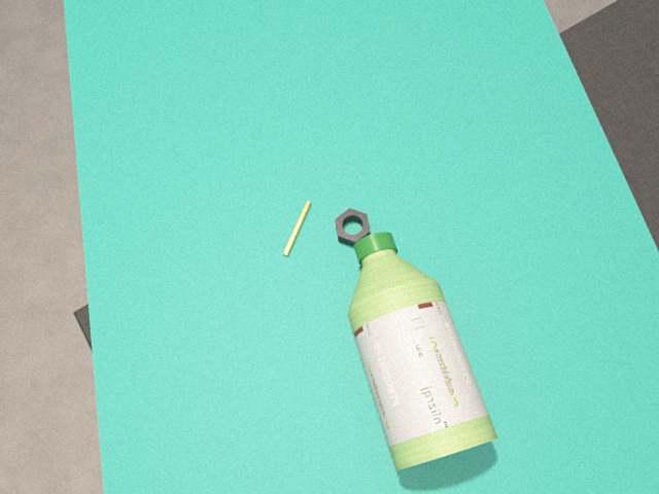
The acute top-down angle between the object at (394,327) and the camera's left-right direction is 74°.
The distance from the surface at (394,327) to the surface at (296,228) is 14 cm.
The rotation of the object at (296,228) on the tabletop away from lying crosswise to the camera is 68°.
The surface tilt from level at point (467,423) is 24°.
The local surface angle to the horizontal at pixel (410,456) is 48°.
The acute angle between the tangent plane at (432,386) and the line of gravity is 89°.
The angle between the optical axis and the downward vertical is 21°.
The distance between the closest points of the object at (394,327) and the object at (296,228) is 6 cm.
